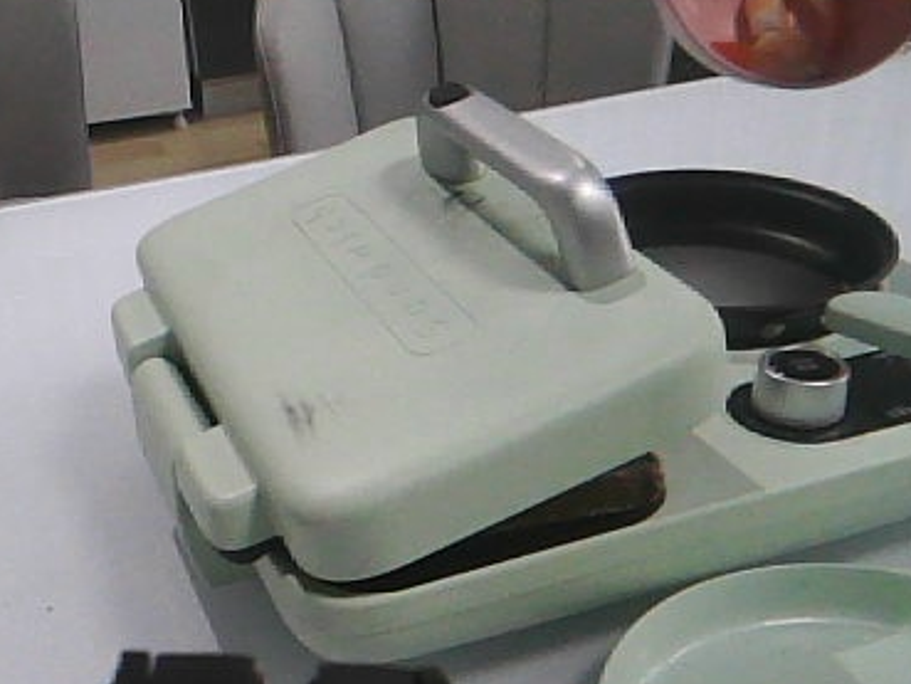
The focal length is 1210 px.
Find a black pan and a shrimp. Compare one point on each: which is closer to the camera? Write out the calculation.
Black pan: pixel (766, 245), depth ~ 61.0 cm
Shrimp: pixel (788, 3), depth ~ 53.5 cm
Depths: 53.5 < 61.0
Closer: shrimp
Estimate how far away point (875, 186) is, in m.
0.805
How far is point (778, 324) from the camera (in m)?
0.516
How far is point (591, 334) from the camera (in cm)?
40.7
